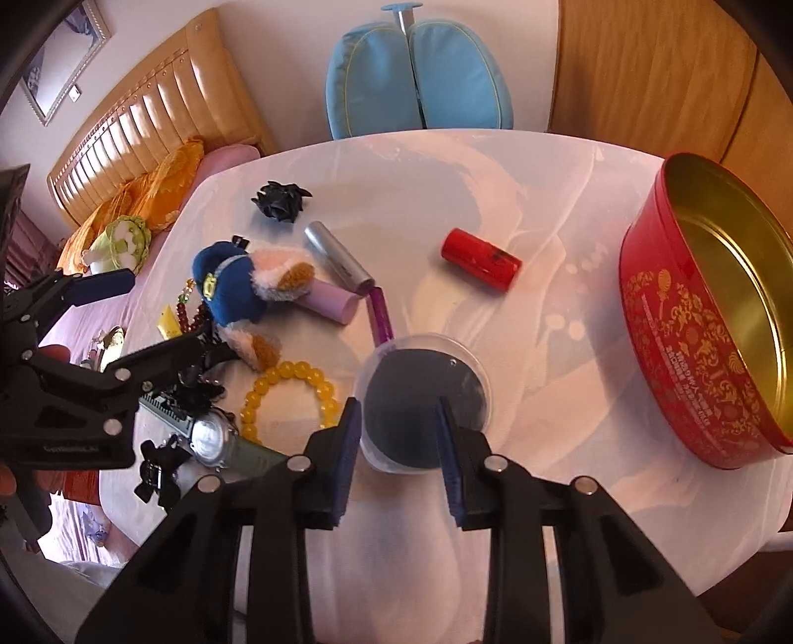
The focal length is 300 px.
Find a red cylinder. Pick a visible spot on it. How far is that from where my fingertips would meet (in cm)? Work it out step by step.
Where the fingertips would meet: at (402, 413), depth ~ 12.9 cm
Red cylinder: at (481, 260), depth ~ 19.3 cm
Forward = object depth - fingertip depth = 19.3 - 12.9 = 6.4 cm
Right of the fingertips ~ 5.3 cm
Down from the fingertips ~ -8.2 cm
Total distance = sqrt(forward**2 + right**2 + down**2) = sqrt(6.4**2 + 5.3**2 + (-8.2)**2) = 11.7 cm
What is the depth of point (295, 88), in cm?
78.1
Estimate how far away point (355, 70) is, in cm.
48.3
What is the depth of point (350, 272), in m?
0.210
